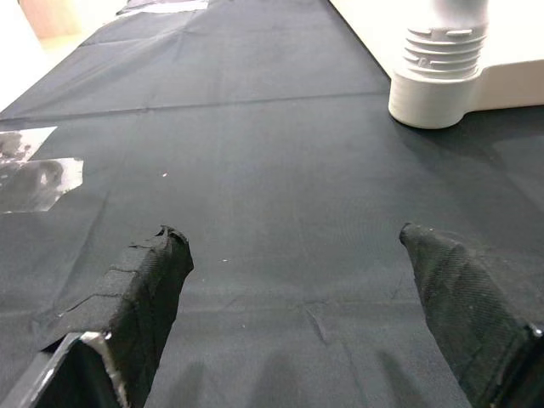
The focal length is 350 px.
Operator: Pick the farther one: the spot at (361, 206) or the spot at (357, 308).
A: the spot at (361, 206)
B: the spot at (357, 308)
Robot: A
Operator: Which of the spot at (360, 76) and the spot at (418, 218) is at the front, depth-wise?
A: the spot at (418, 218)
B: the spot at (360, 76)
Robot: A
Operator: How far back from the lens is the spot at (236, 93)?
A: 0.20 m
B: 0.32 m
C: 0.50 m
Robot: B
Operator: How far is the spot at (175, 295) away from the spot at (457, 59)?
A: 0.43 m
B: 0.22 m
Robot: B
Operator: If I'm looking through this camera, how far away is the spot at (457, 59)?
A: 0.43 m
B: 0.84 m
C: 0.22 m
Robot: C
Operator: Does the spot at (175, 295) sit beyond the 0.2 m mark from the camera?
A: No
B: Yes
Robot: A
